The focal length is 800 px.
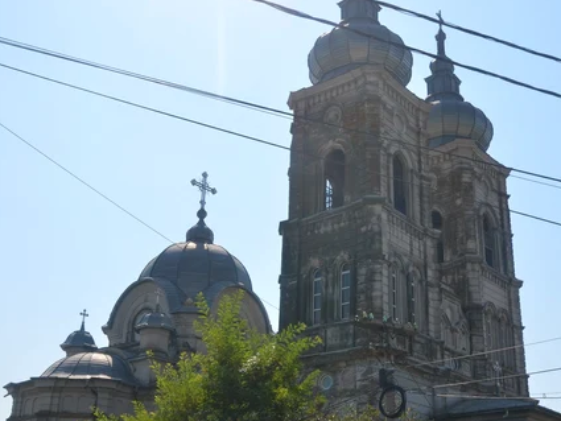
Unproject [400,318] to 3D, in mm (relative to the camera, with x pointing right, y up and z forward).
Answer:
(4819, -4337, 31949)

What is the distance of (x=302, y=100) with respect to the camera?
3660 cm

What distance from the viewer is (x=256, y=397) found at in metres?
19.5

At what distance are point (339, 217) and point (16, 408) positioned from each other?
62.8 ft

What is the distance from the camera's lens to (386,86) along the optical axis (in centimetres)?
3492

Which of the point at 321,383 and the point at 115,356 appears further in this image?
the point at 115,356

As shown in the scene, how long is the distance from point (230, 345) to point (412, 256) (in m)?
15.2

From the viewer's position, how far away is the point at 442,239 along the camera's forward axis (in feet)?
138

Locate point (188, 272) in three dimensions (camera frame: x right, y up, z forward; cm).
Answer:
(-527, -355, 4589)

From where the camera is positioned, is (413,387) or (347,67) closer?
(413,387)

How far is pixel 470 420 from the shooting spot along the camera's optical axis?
104ft

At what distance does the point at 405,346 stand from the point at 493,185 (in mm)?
16494

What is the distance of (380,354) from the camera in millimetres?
28439

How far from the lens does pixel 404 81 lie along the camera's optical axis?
37.9 meters

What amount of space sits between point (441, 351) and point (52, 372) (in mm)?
18822

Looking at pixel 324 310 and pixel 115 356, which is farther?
pixel 115 356

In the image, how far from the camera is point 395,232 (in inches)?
1301

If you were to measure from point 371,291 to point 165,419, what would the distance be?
43.0 ft

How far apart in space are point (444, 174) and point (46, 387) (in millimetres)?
22915

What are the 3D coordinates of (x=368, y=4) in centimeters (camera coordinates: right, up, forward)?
(415, 964, 3750)

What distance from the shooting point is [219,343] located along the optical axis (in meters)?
20.3
